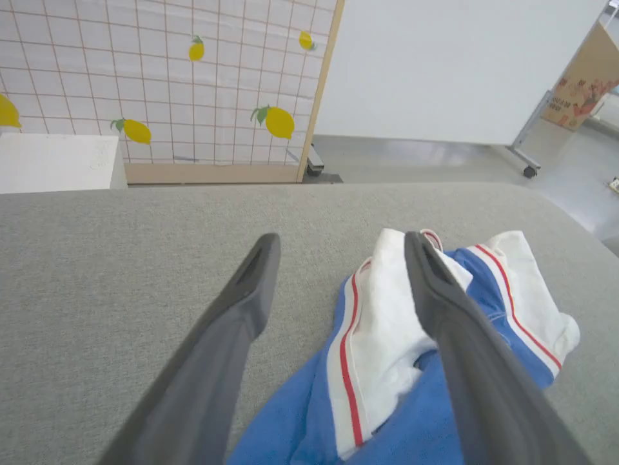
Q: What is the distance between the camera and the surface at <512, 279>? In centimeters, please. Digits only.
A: 30.3
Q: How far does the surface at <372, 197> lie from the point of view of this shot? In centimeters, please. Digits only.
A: 40.5
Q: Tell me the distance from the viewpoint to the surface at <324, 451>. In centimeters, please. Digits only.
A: 16.4
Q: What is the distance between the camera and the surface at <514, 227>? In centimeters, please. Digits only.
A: 43.1
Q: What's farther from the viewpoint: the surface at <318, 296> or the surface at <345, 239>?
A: surface at <345, 239>
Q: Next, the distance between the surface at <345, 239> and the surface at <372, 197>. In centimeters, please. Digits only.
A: 10.6
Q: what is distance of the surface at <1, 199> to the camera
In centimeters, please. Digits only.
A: 27.7
